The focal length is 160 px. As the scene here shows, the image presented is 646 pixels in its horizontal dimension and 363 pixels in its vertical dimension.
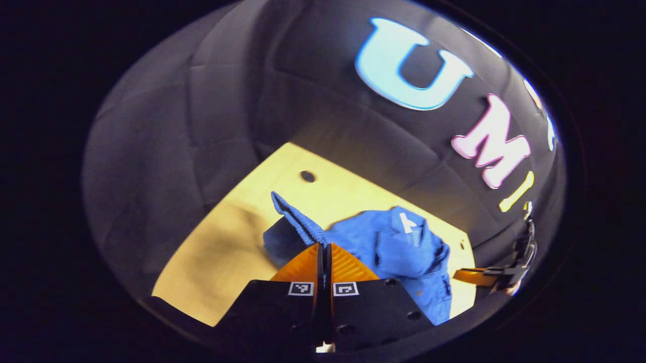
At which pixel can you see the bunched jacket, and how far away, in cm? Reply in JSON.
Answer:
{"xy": [404, 247], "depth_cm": 35.0}

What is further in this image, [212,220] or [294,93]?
[294,93]

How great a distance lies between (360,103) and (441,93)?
0.243m

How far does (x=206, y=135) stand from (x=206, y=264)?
46.4cm

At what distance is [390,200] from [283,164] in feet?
1.287

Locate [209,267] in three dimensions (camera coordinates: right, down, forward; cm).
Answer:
(-19.9, 16.6, 19.5)

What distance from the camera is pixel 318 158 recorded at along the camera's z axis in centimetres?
56.1

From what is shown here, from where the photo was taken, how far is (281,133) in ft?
1.745

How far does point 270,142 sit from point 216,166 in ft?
0.822

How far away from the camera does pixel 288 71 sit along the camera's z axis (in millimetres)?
347

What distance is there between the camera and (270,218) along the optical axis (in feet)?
1.061

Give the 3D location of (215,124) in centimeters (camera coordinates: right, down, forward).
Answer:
(-36.3, -23.3, 42.4)

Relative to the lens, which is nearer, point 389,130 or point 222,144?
point 389,130

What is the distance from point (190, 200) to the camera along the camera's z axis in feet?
1.549

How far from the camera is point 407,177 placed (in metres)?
0.507

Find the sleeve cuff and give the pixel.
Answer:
(295, 217)

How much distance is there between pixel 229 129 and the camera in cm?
48.6

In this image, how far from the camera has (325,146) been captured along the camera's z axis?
525 mm

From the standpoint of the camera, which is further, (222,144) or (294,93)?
(222,144)
